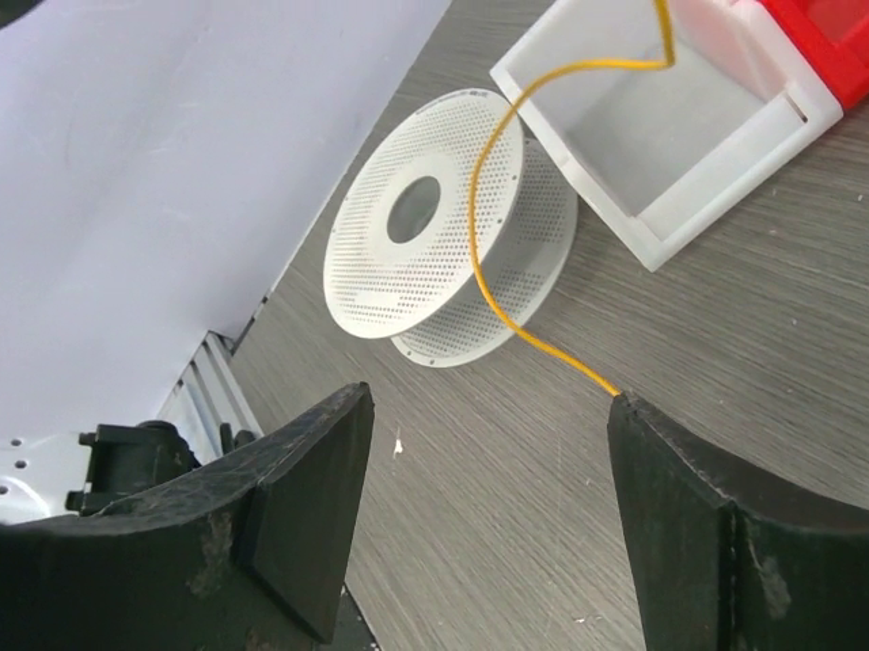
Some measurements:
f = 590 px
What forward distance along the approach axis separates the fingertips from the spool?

around 19.6 centimetres

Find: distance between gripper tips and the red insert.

around 26.2 centimetres

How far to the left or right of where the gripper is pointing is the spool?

left by 6.3 centimetres

